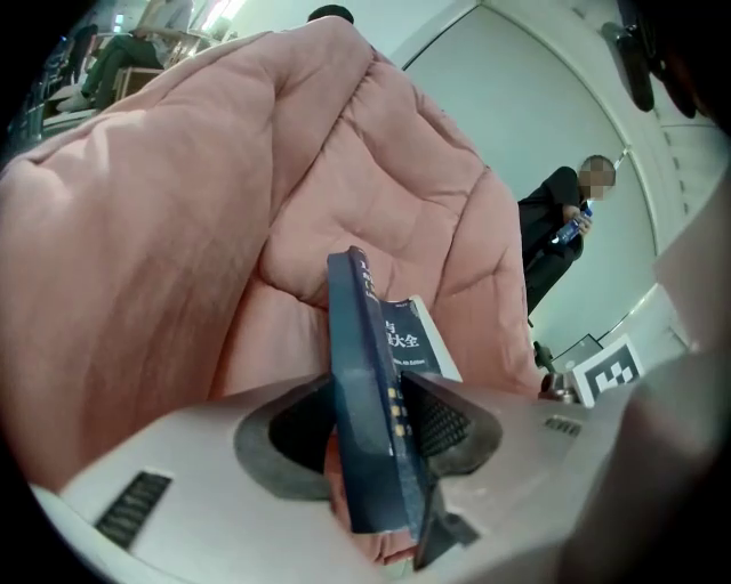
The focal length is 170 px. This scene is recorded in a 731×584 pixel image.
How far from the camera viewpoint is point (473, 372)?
0.243 m

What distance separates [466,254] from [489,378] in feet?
0.821

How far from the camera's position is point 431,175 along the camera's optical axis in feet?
0.966

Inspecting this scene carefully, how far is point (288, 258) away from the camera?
0.222 meters

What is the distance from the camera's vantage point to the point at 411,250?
330 mm

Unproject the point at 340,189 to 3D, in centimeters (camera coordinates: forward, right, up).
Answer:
(24.4, -3.6, 15.6)

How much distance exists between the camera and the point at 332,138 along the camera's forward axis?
214 mm

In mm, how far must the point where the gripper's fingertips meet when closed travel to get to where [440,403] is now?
56

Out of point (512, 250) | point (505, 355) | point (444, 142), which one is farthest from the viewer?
point (512, 250)

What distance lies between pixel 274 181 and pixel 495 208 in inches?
17.96

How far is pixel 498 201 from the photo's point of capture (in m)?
0.333

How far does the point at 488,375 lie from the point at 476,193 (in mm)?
410

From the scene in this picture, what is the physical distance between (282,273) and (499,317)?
1.197 ft

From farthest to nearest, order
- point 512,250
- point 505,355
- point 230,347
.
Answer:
point 512,250 → point 505,355 → point 230,347

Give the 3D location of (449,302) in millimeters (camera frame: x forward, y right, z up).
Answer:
(346, 183, -27)

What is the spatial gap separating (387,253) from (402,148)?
0.202m

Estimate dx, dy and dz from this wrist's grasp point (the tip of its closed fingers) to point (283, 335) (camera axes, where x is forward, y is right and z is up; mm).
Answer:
(77, -102, 0)

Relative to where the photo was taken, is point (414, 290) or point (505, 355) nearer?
point (505, 355)

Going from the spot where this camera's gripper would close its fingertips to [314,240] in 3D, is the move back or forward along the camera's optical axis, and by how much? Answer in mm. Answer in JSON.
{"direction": "forward", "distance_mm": 132}

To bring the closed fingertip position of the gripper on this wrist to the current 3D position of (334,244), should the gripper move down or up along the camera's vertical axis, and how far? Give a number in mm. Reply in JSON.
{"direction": "up", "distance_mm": 126}

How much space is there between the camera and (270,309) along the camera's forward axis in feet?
0.630

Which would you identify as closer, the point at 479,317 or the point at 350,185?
the point at 350,185

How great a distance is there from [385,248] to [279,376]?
271 millimetres

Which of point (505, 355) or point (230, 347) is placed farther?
point (505, 355)

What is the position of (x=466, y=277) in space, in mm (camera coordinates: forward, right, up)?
(338, 220, 27)

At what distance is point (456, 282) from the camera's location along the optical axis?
0.345 meters

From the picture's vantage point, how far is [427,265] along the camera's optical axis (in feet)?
1.113
